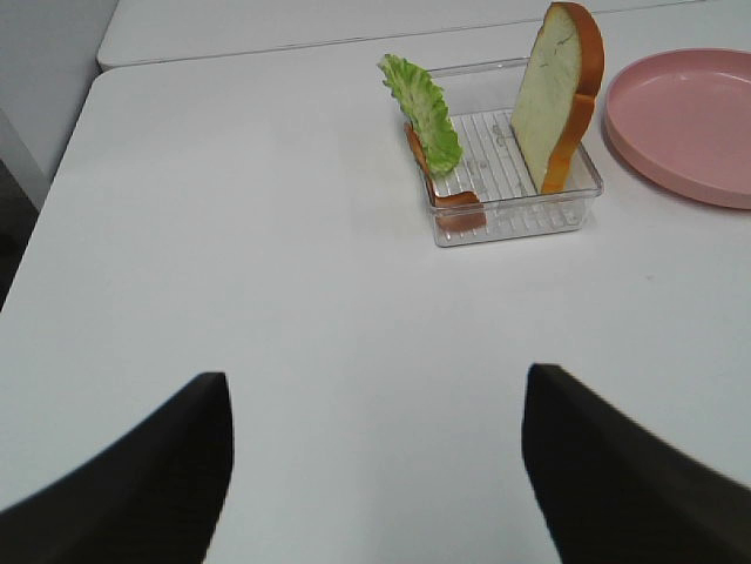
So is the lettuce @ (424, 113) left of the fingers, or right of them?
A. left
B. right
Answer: B.
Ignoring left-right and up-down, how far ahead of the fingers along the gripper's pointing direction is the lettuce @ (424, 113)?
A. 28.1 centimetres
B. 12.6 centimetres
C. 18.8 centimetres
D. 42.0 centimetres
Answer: D.
